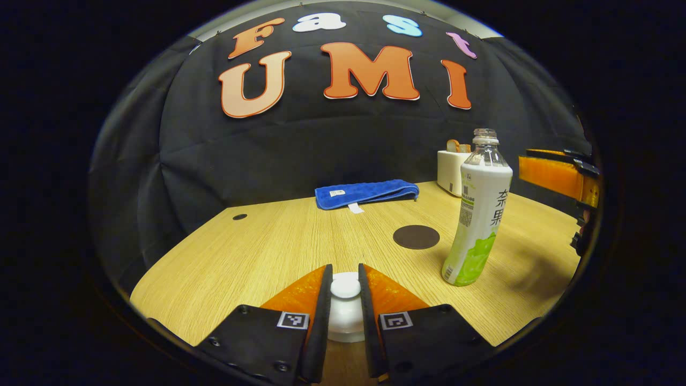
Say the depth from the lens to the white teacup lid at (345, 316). 84 mm
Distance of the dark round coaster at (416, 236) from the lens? 321 mm
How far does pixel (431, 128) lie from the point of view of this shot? 545 mm
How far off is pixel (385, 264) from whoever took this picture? 254 mm
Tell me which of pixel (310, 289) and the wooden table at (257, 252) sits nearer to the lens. pixel (310, 289)
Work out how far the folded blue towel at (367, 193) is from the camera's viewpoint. 573 mm
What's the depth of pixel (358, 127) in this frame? 544 mm
